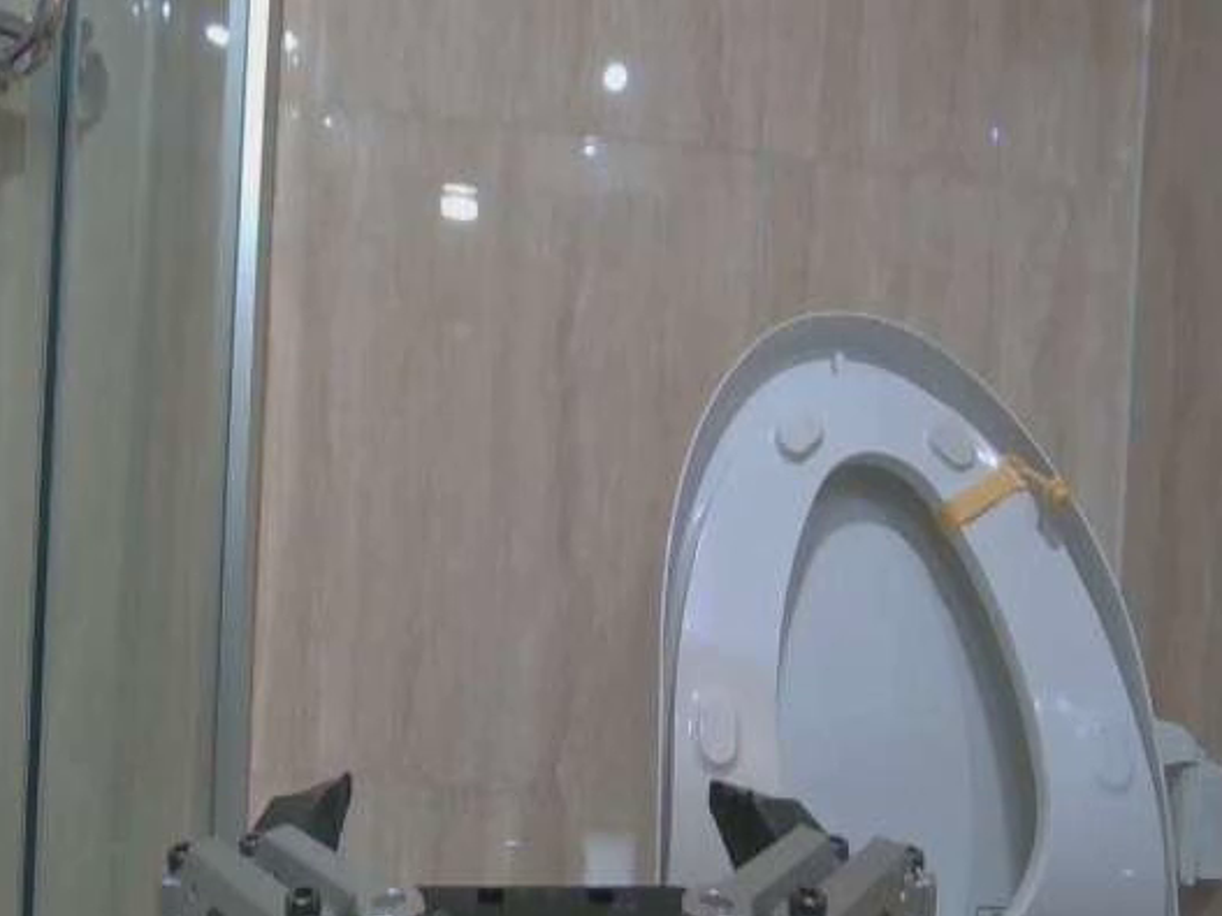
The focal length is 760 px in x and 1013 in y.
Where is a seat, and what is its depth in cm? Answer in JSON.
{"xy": [900, 652], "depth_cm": 63.3}
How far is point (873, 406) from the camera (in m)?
0.641
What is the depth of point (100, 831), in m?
0.589
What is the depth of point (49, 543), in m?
0.457
